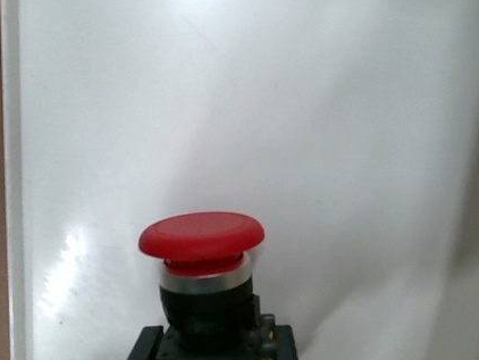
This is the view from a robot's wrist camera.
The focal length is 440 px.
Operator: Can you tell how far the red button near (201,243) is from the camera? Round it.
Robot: Approximately 13 centimetres
